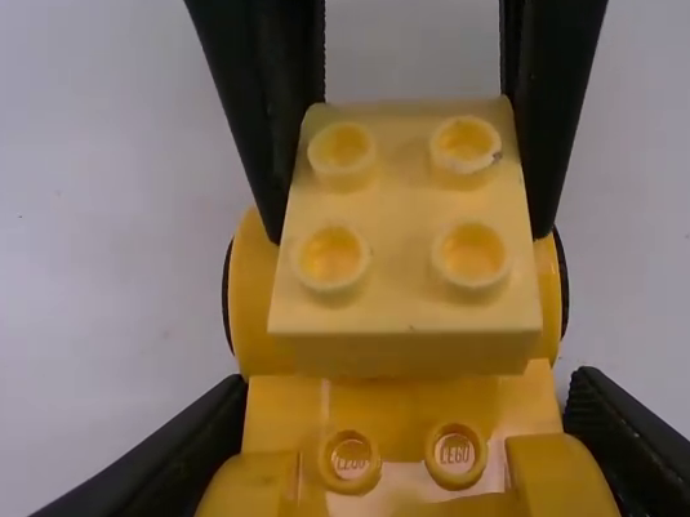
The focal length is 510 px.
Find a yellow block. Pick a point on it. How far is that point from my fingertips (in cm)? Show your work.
Where the fingertips would meet: at (412, 400), depth: about 9.5 cm
Yellow block: at (405, 273), depth: about 6.3 cm
Forward = object depth - fingertip depth = 6.3 - 9.5 = -3.2 cm
Right of the fingertips: about -0.1 cm
Down from the fingertips: about -2.7 cm
Total distance = sqrt(forward^2 + right^2 + down^2) = sqrt((-3.2)^2 + (-0.1)^2 + (-2.7)^2) = 4.2 cm
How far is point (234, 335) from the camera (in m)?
0.084
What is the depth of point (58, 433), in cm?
9.8
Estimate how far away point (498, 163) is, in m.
0.071
